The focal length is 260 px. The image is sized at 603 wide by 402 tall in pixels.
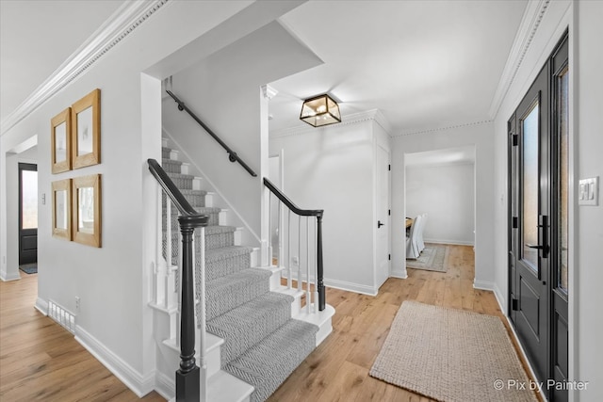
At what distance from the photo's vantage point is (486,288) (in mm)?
3709

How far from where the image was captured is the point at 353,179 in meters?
3.64

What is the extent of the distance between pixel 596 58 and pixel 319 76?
75.8 inches

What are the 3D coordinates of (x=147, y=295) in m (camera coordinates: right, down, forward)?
(-0.99, 0.60, 1.68)

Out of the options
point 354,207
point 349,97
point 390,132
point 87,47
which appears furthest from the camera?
point 390,132

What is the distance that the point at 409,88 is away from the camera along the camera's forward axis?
281cm

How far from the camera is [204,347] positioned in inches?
58.3

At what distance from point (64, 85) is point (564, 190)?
152 inches

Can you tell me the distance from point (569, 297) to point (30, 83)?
4413 millimetres

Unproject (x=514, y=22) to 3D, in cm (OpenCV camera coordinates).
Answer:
(143, -120, 176)

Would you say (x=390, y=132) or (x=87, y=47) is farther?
(x=390, y=132)

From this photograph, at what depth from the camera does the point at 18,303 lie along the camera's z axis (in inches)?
126

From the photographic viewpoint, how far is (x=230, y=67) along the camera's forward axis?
2.62m

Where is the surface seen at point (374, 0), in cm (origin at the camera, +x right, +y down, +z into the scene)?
(44, -120, 157)

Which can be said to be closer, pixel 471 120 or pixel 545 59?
pixel 545 59

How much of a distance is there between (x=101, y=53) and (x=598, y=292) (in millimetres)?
3143

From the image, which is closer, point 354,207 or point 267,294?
point 267,294

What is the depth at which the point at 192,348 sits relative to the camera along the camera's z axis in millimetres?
1386

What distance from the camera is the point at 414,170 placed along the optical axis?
8438 millimetres

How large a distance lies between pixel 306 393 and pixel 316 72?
257cm

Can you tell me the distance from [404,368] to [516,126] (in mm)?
2305

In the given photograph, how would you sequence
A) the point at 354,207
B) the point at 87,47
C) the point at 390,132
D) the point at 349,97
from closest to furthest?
the point at 87,47, the point at 349,97, the point at 354,207, the point at 390,132

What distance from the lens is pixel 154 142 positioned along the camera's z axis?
1745mm
